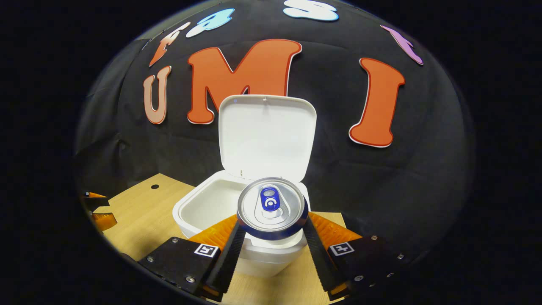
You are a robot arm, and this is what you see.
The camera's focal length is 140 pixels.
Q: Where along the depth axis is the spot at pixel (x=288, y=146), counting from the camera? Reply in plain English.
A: The depth is 252 mm.
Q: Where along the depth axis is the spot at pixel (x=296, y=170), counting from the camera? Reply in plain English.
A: The depth is 265 mm.
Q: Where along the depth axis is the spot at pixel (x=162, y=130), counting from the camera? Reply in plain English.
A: The depth is 454 mm.
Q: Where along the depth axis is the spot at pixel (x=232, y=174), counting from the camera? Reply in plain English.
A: The depth is 298 mm.
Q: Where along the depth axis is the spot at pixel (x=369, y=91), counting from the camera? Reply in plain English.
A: The depth is 238 mm.
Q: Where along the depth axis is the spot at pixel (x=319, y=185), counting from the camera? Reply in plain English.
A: The depth is 423 mm.
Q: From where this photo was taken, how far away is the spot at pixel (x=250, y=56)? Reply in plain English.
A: The depth is 252 mm.
